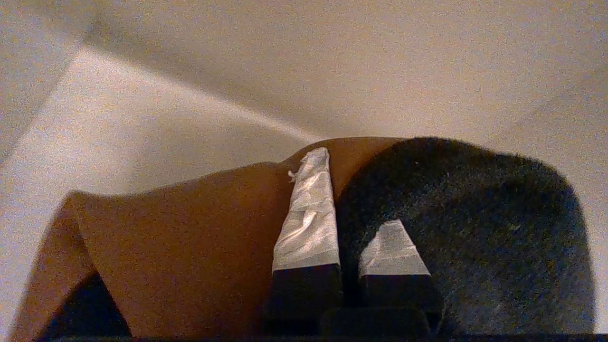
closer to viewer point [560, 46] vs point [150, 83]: point [150, 83]
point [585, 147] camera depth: 57.0 centimetres
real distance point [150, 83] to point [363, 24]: 31.9 centimetres
